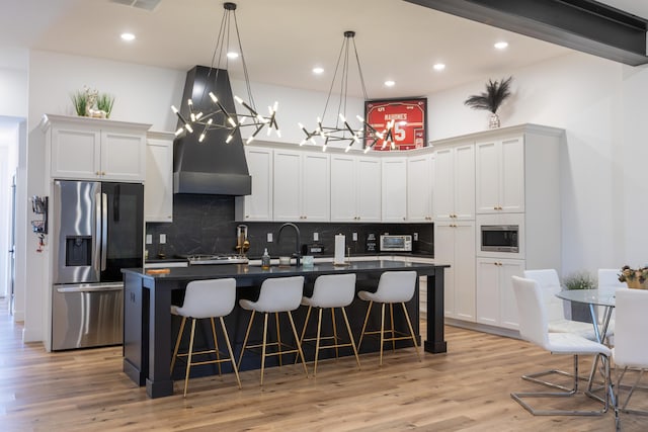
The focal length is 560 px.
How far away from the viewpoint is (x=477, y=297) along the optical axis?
22.4 ft

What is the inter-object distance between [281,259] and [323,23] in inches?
93.3

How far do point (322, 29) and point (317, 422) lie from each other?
383 centimetres

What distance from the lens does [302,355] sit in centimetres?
480

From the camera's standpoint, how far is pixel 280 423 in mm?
3641

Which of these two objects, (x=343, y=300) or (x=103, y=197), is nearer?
(x=343, y=300)

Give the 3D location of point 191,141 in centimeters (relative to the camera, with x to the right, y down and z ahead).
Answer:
(-159, -90, 670)

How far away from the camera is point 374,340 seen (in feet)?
18.7

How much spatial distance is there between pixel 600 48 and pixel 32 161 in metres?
6.10

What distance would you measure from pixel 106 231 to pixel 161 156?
45.4 inches

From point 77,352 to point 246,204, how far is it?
106 inches

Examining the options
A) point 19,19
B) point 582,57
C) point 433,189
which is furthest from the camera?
point 433,189

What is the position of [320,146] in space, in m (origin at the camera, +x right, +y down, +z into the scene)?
(-0.05, -1.01, 8.04)

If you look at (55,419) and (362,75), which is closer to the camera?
(55,419)

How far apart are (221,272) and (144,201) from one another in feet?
6.79

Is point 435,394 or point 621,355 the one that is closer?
point 621,355

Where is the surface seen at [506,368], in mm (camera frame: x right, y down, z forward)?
(1672, 1399, 5086)

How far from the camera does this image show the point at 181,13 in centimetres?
527

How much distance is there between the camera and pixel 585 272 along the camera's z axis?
628 centimetres

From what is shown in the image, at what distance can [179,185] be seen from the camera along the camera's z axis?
6.61 metres

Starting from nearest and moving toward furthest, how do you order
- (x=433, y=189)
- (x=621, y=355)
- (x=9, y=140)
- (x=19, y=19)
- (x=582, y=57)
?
(x=621, y=355) < (x=19, y=19) < (x=582, y=57) < (x=433, y=189) < (x=9, y=140)

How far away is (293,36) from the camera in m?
5.89

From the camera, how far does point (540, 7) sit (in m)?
4.66
